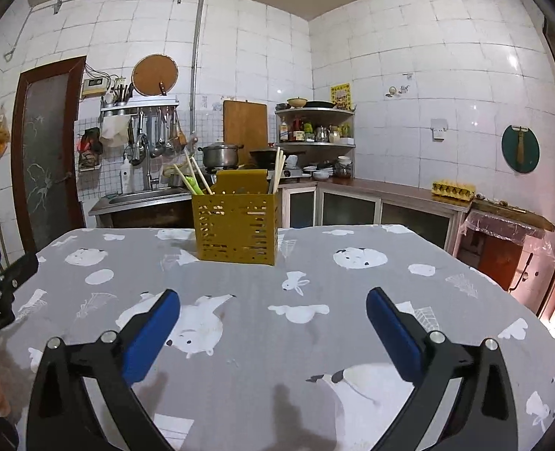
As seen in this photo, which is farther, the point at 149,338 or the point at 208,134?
the point at 208,134

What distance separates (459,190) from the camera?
42.40 inches

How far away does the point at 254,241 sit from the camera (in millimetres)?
405

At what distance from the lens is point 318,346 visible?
0.220 metres

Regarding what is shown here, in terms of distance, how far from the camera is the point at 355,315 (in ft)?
0.878

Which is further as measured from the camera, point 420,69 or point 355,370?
point 420,69

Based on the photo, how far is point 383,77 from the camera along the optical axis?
153.8 cm

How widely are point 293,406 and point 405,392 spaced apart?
10.5 cm

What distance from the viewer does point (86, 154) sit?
102.2 cm

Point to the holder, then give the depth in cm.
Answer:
[236,231], 40.3 cm

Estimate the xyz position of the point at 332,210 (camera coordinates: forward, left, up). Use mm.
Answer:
(1659, -412, 111)

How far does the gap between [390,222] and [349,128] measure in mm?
1069

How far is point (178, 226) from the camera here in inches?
48.86

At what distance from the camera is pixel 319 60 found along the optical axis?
6.608 feet

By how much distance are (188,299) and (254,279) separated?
110mm

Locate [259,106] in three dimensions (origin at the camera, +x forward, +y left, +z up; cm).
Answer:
(186.6, 15.6, 108.1)

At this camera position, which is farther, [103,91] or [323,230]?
[103,91]

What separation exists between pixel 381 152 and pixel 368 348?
1.927m
